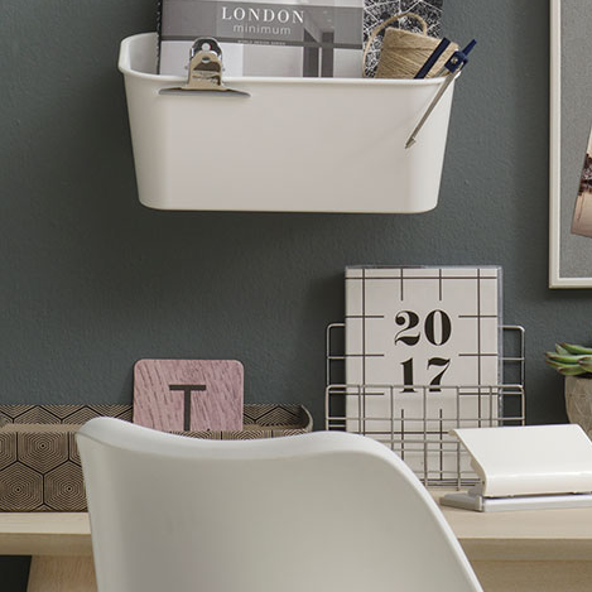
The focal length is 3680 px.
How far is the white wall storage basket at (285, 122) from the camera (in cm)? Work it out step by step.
Edge pixels: (126, 112), (444, 158)
True span across the line of sight ≈ 27.2 cm
Span in pixels = √((444 − 126)² + (158 − 112)²) = 321 px
Distance from the camera = focal length × true span ÷ span in pixels = 3680 × 27.2 ÷ 321 = 311.8 cm
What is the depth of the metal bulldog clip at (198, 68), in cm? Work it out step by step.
Edge pixels: (158, 92), (249, 95)
True span across the line of sight ≈ 7.6 cm
Span in pixels = √((249 − 158)² + (95 − 92)²) = 91 px
Distance from the camera = focal length × true span ÷ span in pixels = 3680 × 7.6 ÷ 91 = 307.3 cm
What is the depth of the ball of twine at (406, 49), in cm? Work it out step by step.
Edge pixels: (365, 42), (440, 42)
True span across the line of sight ≈ 6.4 cm
Span in pixels = 440 − 365 = 75 px
Distance from the camera = focal length × true span ÷ span in pixels = 3680 × 6.4 ÷ 75 = 314.0 cm
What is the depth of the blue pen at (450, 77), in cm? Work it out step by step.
Edge pixels: (474, 39), (406, 148)
True span across the line of sight ≈ 10.9 cm
Span in pixels = √((474 − 406)² + (148 − 39)²) = 128 px
Distance from the camera = focal length × true span ÷ span in pixels = 3680 × 10.9 ÷ 128 = 313.4 cm
